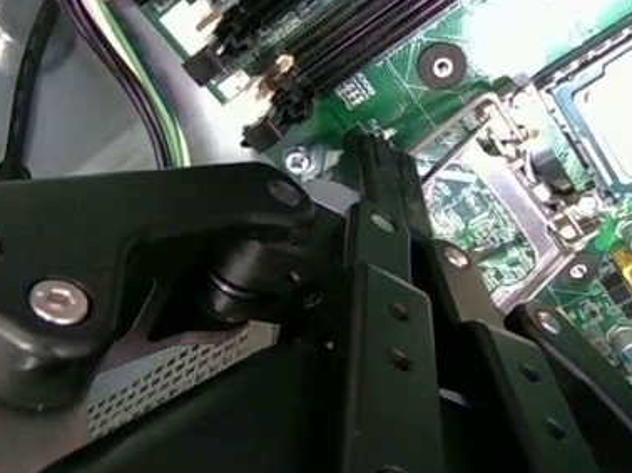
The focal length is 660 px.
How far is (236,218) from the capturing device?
102 mm

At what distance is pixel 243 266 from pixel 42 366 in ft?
0.143

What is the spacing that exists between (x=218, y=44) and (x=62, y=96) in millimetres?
56

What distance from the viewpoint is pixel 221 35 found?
0.140 m

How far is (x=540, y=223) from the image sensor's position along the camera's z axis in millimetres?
179

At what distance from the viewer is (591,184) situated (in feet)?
0.566

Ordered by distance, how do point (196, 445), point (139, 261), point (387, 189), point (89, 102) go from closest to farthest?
1. point (196, 445)
2. point (139, 261)
3. point (387, 189)
4. point (89, 102)

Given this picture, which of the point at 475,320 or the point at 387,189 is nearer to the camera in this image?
the point at 475,320

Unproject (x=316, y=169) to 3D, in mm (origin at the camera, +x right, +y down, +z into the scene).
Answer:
(0, -18, 174)

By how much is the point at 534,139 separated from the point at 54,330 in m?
0.131

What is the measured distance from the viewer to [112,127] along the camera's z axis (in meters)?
0.178

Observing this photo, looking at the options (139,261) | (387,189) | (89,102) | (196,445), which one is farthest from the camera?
(89,102)

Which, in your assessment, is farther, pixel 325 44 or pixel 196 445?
pixel 325 44

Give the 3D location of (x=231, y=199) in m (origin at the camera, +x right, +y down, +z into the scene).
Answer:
(-0.013, -0.006, 0.104)

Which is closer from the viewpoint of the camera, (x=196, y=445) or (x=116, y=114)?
(x=196, y=445)

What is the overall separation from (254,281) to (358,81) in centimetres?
7.1

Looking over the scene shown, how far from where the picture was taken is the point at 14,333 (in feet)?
0.223

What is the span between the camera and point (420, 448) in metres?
0.073

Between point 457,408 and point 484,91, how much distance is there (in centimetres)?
9.3

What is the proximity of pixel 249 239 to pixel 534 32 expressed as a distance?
91mm

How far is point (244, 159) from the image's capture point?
183mm

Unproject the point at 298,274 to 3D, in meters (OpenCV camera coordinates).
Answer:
(-0.003, 0.006, 0.110)

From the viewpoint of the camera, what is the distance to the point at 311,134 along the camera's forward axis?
16.8 cm
